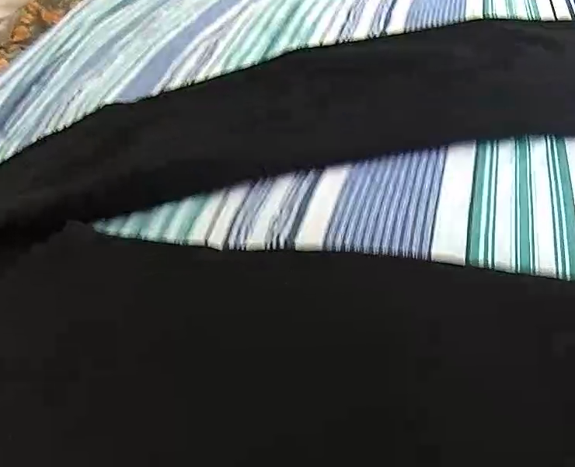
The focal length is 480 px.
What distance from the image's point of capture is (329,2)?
16.57 inches

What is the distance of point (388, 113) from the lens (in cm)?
23.3

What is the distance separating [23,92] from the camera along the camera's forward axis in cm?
68.4

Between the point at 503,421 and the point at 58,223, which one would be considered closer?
the point at 503,421

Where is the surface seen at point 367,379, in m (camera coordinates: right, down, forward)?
(0.022, 0.040, 0.128)

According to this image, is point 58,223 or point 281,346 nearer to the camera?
point 281,346

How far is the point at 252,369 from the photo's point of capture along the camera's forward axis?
144 mm

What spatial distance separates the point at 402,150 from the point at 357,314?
3.78 inches

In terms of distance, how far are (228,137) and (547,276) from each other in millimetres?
183

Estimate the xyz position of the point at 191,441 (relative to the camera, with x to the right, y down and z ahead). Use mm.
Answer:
(-31, 61, 134)

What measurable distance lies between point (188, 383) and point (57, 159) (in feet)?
0.927

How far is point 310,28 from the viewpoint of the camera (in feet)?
1.265

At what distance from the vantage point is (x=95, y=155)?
31.4 cm

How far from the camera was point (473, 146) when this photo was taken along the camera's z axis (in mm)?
201

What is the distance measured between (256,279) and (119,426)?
0.071 m

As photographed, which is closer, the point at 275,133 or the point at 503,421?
the point at 503,421

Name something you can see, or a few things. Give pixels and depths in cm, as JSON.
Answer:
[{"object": "striped bedsheet", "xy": [547, 212], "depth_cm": 15.9}]

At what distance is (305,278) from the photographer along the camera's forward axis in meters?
0.165
